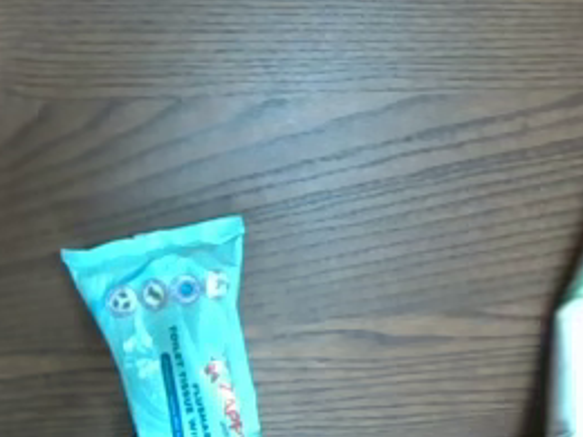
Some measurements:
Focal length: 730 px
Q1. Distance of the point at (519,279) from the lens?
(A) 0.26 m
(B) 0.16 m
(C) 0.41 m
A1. C

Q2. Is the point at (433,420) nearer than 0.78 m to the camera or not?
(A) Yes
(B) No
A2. A

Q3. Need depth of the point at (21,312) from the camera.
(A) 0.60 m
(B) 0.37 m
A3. B

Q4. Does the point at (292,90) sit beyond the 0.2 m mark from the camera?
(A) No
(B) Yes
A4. B

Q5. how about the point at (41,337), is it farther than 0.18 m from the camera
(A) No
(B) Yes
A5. B

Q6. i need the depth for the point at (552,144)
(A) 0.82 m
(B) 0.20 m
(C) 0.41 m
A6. C

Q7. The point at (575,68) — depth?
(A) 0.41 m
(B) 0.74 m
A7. A

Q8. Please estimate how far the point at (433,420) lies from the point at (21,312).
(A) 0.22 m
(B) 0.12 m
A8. A

